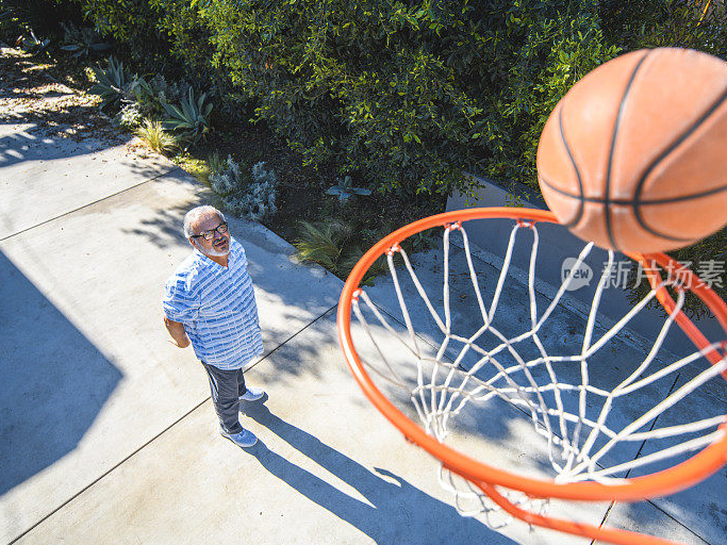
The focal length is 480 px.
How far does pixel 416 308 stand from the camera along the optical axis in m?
4.66

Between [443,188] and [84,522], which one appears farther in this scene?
[443,188]

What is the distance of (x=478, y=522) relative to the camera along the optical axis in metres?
3.21

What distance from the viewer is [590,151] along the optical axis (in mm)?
1768

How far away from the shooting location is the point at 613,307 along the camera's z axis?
15.1 feet

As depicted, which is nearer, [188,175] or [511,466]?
[511,466]

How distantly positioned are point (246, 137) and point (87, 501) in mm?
5040

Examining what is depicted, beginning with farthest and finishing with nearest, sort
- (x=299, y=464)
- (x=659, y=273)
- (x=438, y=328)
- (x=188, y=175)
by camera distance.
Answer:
(x=188, y=175)
(x=438, y=328)
(x=299, y=464)
(x=659, y=273)

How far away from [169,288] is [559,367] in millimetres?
3215

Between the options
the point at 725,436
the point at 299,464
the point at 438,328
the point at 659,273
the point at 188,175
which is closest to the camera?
the point at 725,436

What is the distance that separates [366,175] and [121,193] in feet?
9.94

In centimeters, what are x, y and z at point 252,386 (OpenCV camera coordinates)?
(-91, 94, 398)

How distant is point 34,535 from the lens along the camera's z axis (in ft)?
10.4

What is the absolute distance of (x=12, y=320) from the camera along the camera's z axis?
14.7ft

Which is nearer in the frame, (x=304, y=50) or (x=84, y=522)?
(x=84, y=522)

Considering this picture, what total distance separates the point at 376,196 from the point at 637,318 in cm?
307

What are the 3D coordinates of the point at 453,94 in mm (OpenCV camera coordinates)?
(825, -1622, 4371)

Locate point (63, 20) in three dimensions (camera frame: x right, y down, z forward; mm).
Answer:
(-5439, -4564, 8836)

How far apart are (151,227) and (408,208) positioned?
2.94m

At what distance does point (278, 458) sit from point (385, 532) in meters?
0.93

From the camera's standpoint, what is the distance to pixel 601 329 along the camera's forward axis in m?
4.58

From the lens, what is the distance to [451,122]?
14.8ft

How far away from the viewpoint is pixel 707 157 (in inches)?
61.8
